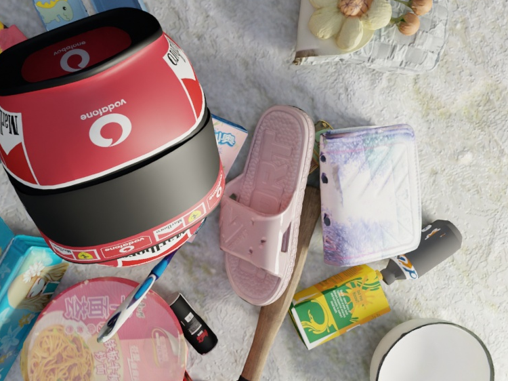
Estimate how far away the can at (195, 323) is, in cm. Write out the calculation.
Opposite edges: (169, 297), (211, 350)
Actual size ≈ 8.5 cm
Size in the image = sqrt((211 - 169)^2 + (350 - 297)^2) = 68 px
Focal length ≈ 620 px
Distance = focal length * actual size / size in the image = 620 * 8.5 / 68 = 77.5 cm
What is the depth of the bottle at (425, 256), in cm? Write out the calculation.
Opposite edges: (385, 283), (456, 227)
Actual size ≈ 11.5 cm
Size in the image = sqrt((456 - 385)^2 + (283 - 227)^2) = 90 px
Distance = focal length * actual size / size in the image = 620 * 11.5 / 90 = 79.2 cm
